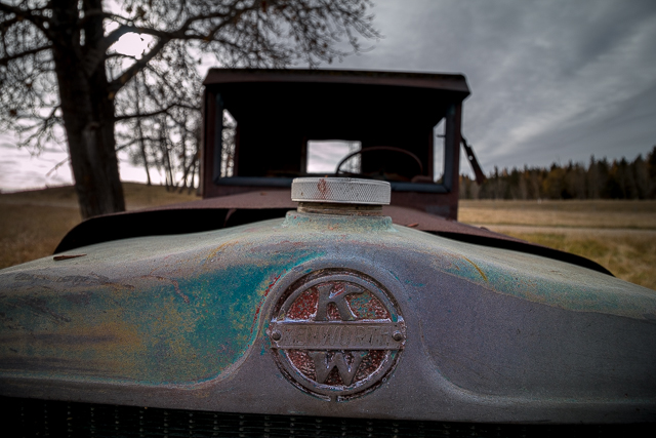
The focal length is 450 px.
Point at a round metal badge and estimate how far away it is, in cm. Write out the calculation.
Pixel: (336, 333)
Opposite edges: (267, 330), (405, 336)
Size in pixels = sqrt((405 - 267)^2 + (336 - 330)^2) = 138 px
Real size ≈ 10.7 cm
Depth = focal length * real size / size in pixels = 450 * 10.7 / 138 = 34.9 cm
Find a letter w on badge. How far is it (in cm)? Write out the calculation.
Pixel: (337, 363)
Opposite edges: (315, 364), (359, 365)
Size in pixels = sqrt((359 - 315)^2 + (365 - 364)^2) = 44 px
Real size ≈ 3.4 cm
Depth = focal length * real size / size in pixels = 450 * 3.4 / 44 = 34.8 cm
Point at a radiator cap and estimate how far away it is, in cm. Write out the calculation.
Pixel: (340, 191)
Opposite edges: (291, 189), (390, 192)
Size in pixels = sqrt((390 - 291)^2 + (192 - 189)^2) = 99 px
Real size ≈ 8.5 cm
Depth = focal length * real size / size in pixels = 450 * 8.5 / 99 = 38.6 cm
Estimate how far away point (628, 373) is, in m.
0.36
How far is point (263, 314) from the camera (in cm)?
35.2
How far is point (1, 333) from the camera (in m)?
0.38
